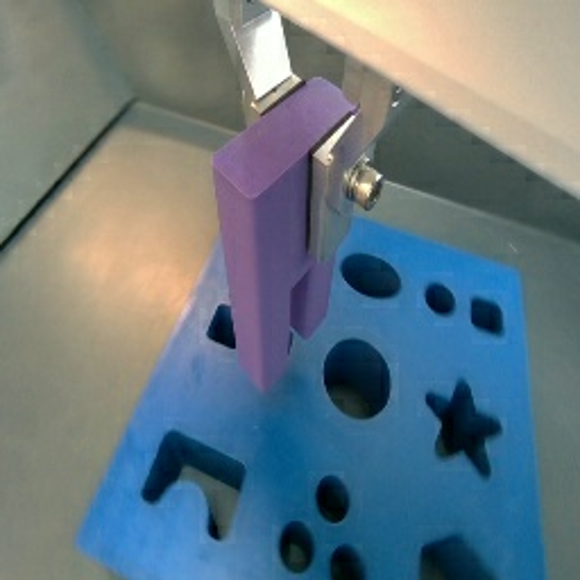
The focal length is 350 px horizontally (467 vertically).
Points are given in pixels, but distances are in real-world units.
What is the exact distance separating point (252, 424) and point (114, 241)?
0.217m

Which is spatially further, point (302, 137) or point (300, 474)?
point (300, 474)

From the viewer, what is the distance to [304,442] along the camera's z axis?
8.00 inches

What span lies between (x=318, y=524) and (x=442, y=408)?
3.90 inches

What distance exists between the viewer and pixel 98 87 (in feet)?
1.369

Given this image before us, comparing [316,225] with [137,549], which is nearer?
[316,225]

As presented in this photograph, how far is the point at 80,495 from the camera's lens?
231 mm

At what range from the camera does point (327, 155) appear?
4.48 inches

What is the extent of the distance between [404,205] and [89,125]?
36.3 cm

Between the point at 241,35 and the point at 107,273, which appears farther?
the point at 107,273

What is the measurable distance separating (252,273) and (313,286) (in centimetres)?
5.1

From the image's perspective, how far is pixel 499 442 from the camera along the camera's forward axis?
0.679 feet

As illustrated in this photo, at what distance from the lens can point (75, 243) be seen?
1.101 ft

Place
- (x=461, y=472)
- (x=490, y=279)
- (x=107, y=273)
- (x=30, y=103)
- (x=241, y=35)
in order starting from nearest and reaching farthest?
(x=241, y=35)
(x=461, y=472)
(x=490, y=279)
(x=107, y=273)
(x=30, y=103)

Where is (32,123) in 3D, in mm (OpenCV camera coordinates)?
(-256, -128, 358)

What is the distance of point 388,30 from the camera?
0.233 ft

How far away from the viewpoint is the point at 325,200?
124mm

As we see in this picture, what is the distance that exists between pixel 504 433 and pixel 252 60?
0.685 feet

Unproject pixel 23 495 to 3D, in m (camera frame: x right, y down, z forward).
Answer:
(-0.171, 0.101, 0.230)

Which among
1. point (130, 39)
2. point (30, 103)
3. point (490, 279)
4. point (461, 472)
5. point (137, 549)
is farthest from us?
point (130, 39)

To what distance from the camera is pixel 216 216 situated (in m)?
0.359

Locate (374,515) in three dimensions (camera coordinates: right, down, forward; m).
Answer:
(0.048, 0.090, 0.186)

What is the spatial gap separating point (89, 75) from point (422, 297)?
0.410 m
